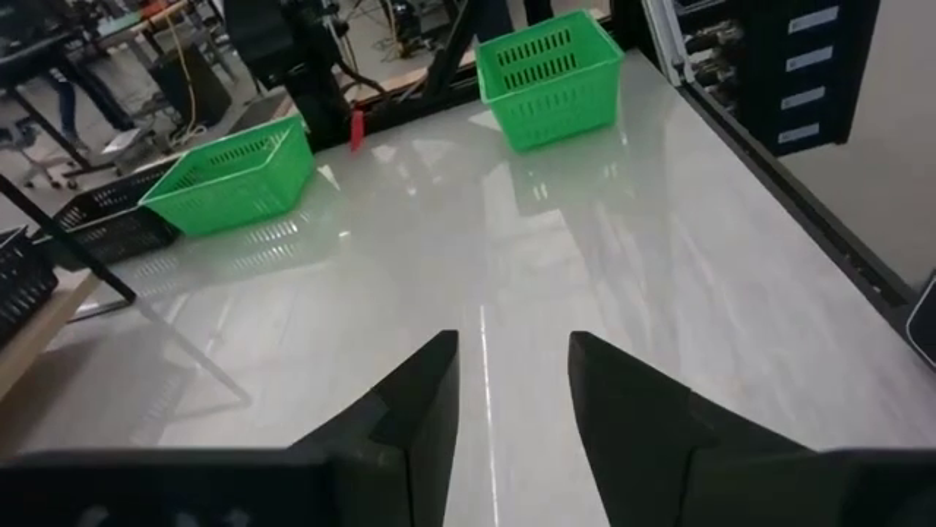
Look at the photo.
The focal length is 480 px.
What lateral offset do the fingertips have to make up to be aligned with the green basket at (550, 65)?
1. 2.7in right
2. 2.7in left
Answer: 1
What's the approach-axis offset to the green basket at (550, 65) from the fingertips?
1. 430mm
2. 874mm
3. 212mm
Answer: 1
